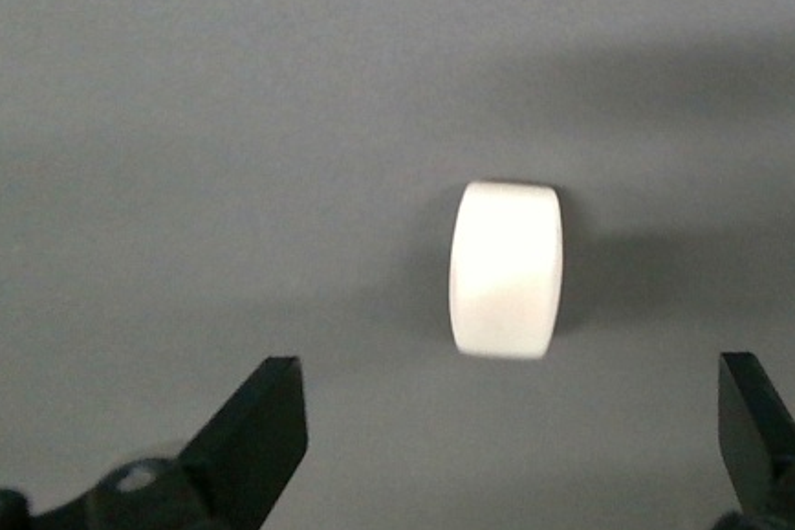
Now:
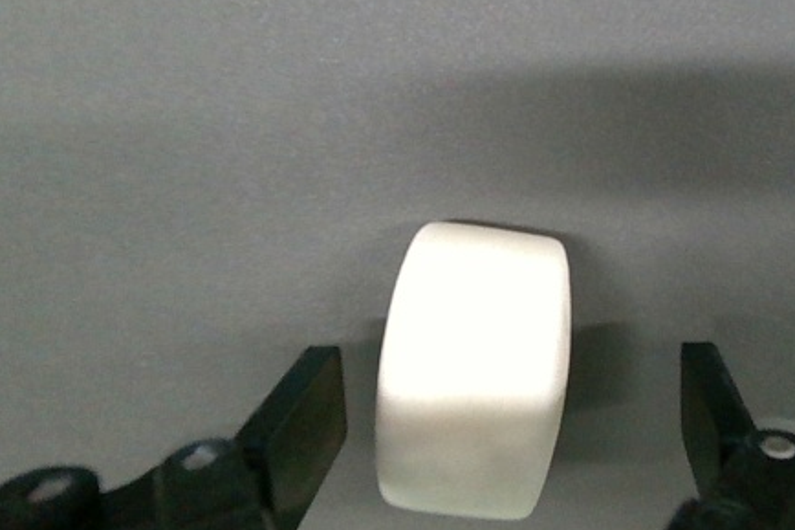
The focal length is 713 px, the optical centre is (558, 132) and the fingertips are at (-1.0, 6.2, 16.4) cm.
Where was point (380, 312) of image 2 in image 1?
[445, 248]
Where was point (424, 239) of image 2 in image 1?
[470, 194]
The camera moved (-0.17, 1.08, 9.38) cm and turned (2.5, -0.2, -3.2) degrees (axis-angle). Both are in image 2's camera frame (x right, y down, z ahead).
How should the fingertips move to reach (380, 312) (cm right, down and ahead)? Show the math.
Match in image 1: (445, 248)
Lens distortion: small
Corrected for the turn = (445, 248) rotated by (-2.5, 0.2, 3.2) degrees = (439, 274)
Shift in x = 439 - 380 = 59 px
Pixels from centre = 439 - 558 = -119 px
Depth = (focal length · move right - pixels from centre · move ahead) / shift = (713 · (-0.17) - (-119) · 9.38) / 59 = (-121.21 - (-1116.22)) / 59 = 995.01 / 59 = 16.9 cm
Right of the camera = (x - centre x) · depth / focal length = (380 - 558) · 16.9 / 713 = -4.2 cm
Down from the camera = (y - centre y) · depth / focal length = (312 - 132) · 16.9 / 713 = 4.3 cm
Offset = (right, down, depth) - fingertips = (-4.2, 4.3, 16.9) - (-1.0, 6.2, 16.4) = (-3.2, -1.9, 0.5) cm
Between the fingers? no
